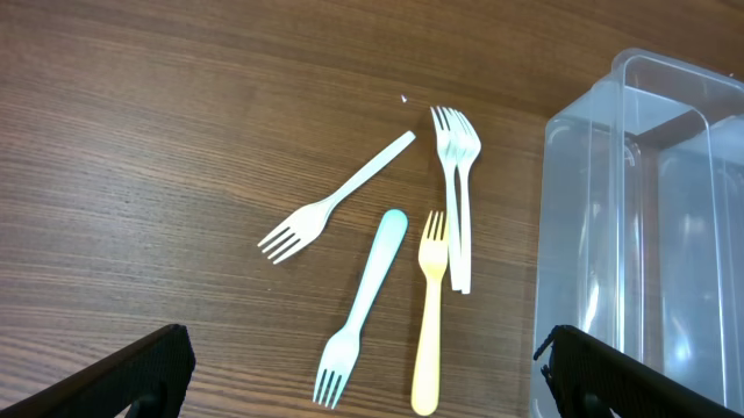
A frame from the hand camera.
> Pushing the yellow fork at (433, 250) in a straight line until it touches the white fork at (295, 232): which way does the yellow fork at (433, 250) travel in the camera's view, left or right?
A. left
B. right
A.
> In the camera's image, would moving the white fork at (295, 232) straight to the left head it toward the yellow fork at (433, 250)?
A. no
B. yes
A.
